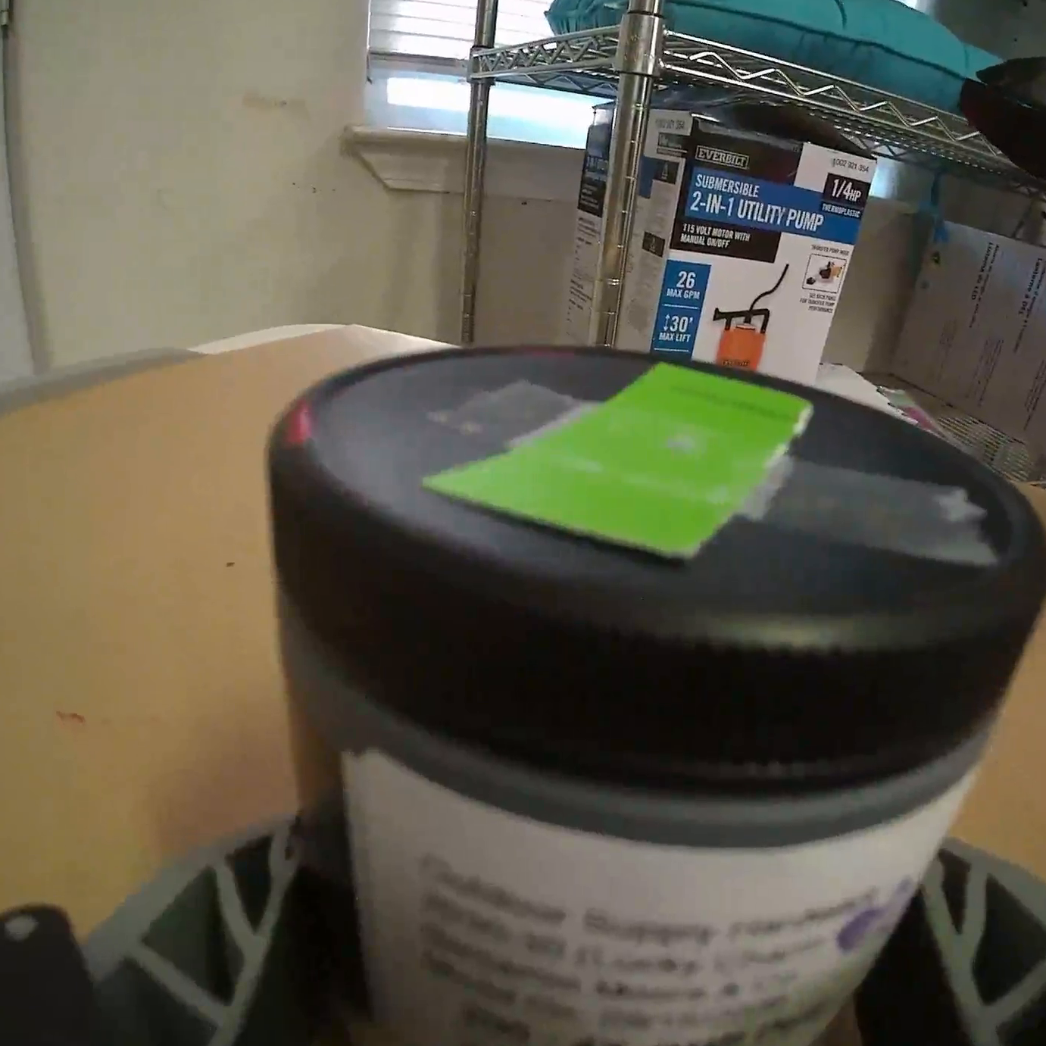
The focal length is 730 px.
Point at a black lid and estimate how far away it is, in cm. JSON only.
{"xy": [782, 657], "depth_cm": 4.7}
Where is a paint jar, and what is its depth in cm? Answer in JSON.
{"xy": [641, 797], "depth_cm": 5.1}
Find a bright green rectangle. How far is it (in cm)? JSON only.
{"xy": [660, 463], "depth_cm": 6.9}
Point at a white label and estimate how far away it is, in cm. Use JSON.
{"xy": [593, 1006], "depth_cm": 6.2}
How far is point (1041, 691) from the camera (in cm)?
18.8
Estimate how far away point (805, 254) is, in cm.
66.3
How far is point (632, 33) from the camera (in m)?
0.471
